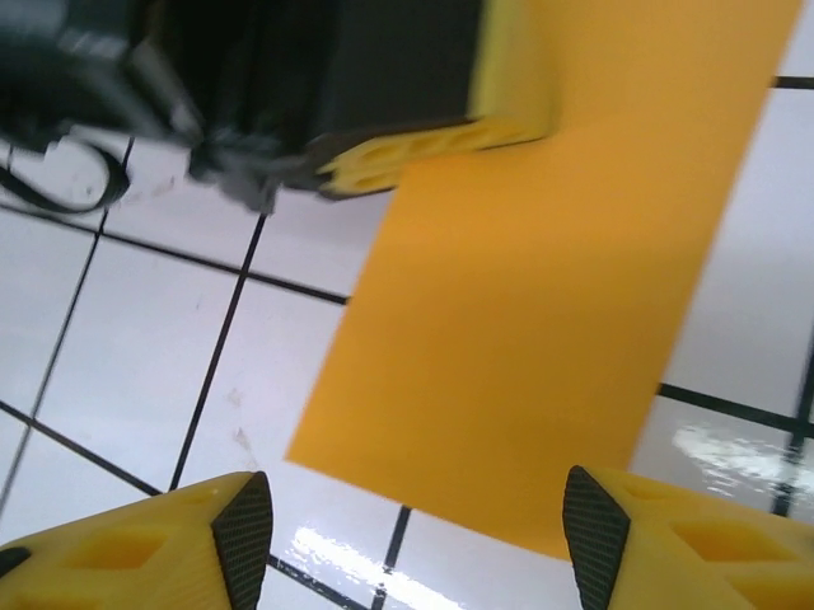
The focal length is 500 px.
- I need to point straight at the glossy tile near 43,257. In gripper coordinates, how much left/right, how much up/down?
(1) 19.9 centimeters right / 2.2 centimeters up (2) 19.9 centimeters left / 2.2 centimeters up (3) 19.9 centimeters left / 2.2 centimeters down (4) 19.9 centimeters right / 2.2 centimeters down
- 3
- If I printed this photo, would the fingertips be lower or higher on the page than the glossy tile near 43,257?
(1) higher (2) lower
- 2
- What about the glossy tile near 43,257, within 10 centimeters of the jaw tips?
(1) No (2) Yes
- 1
